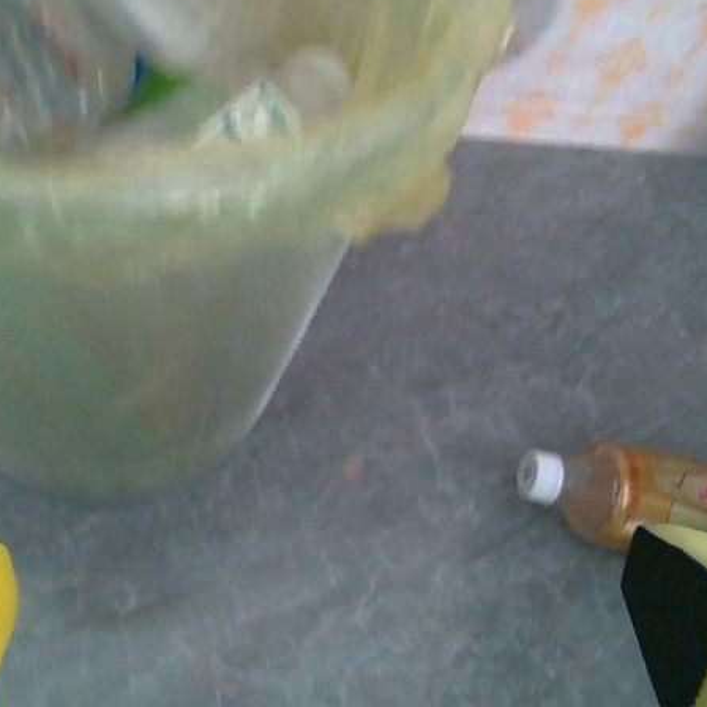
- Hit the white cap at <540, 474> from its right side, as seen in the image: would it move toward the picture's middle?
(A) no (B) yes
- (B)
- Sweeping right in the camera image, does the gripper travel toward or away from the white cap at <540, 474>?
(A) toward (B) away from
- (A)
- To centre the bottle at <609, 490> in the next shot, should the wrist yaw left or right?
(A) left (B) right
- (B)
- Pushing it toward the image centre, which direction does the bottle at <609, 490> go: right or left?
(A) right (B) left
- (B)
